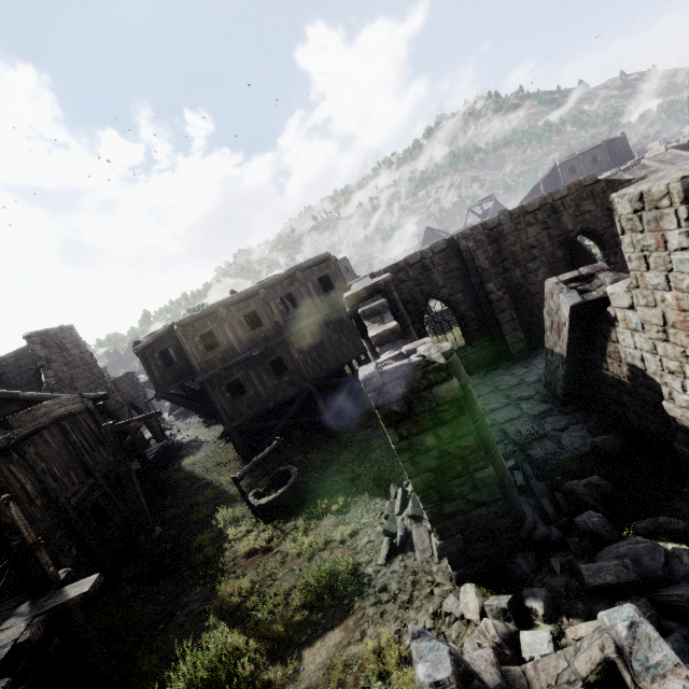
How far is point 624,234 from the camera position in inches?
228

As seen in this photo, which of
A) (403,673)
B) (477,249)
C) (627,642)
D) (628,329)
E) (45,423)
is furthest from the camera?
(477,249)

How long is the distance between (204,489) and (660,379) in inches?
676

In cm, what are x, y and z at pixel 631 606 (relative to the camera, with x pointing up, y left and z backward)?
(-159, -174, -209)

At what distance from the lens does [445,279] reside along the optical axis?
1501cm

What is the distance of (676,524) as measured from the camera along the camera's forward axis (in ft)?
18.4

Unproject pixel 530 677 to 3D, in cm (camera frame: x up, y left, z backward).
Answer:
(-205, -114, -212)

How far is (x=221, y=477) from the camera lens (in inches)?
666

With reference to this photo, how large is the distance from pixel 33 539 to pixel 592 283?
42.0 ft

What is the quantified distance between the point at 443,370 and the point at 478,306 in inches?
438

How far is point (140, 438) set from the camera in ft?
82.2

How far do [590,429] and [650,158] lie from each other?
3638cm

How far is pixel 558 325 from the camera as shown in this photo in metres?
9.06

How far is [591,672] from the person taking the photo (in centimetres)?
195

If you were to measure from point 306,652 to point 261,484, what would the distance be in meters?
9.09

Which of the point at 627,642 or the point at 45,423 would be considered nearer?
the point at 627,642

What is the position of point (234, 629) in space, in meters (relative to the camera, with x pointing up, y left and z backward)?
(-5.98, 2.32, -7.23)

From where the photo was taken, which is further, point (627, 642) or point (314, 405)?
point (314, 405)

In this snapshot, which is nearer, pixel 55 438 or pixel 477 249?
pixel 55 438

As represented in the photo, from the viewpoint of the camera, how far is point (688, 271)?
497cm

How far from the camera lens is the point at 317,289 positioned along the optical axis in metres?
19.0

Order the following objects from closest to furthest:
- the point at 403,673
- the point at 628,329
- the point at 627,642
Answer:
the point at 627,642, the point at 403,673, the point at 628,329

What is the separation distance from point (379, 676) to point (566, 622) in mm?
2838
